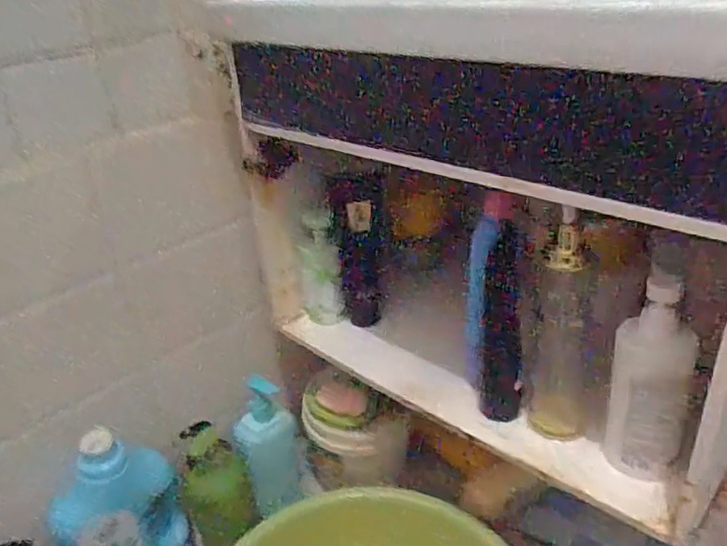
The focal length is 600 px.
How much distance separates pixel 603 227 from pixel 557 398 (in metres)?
0.20

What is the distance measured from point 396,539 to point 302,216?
1.497 ft

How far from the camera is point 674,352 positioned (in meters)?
0.51

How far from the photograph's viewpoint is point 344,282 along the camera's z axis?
0.83m

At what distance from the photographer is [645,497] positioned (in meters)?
0.53

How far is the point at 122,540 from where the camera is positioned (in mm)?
758

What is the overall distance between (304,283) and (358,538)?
0.35 metres

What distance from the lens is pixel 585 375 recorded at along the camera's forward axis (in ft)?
1.96

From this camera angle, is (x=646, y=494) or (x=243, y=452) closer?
(x=646, y=494)

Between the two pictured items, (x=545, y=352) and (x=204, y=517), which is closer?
(x=545, y=352)

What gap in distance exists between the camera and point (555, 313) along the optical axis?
598 millimetres

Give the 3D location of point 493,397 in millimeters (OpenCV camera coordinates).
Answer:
(145, 140, 669)

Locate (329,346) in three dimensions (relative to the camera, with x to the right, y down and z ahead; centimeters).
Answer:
(-4.9, 10.5, 84.6)

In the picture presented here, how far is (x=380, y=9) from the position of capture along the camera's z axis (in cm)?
73.1

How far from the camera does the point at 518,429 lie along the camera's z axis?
0.65 metres

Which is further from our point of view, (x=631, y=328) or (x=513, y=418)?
(x=513, y=418)

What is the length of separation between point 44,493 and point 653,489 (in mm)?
647

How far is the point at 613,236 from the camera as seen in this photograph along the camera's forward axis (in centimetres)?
52.0

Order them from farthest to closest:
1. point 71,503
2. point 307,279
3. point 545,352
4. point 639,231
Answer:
1. point 307,279
2. point 71,503
3. point 545,352
4. point 639,231

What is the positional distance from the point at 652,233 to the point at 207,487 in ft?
2.24

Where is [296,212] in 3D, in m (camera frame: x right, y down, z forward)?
(-0.091, -0.081, 0.800)

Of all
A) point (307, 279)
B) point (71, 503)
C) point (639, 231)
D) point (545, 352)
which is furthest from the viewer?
point (307, 279)

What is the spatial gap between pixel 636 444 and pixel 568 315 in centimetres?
13.1
